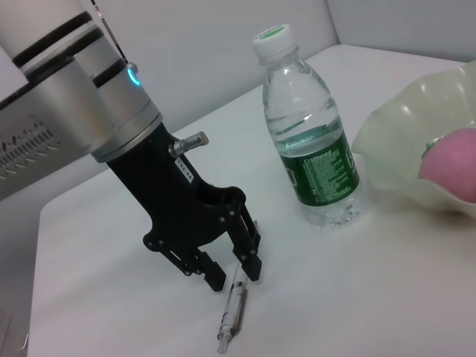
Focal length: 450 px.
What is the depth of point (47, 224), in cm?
67.5
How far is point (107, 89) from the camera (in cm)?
27.3
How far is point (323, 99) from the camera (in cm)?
36.1
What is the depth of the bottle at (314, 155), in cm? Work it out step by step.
Physical size ≈ 17.9 cm
Endpoints: (272, 28), (338, 225)
Size in the image = √((338 − 272)² + (225 − 28)²) = 208 px
Distance from the camera = focal length × physical size ÷ size in the image = 450 × 17.9 ÷ 208 = 38.7 cm
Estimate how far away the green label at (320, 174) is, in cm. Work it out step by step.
Physical size ≈ 5.5 cm
Endpoints: (293, 185), (353, 162)
Size in the image = √((353 − 293)² + (185 − 162)²) = 64 px
Distance from the camera = focal length × physical size ÷ size in the image = 450 × 5.5 ÷ 64 = 38.7 cm
